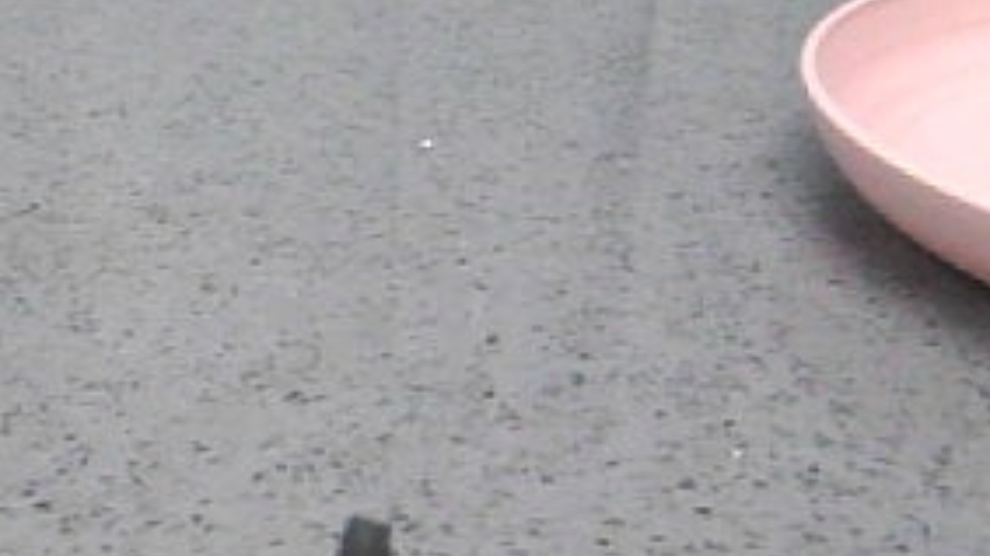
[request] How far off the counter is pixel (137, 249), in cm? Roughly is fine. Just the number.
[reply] 0
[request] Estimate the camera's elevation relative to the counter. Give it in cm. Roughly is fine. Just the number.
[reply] 15
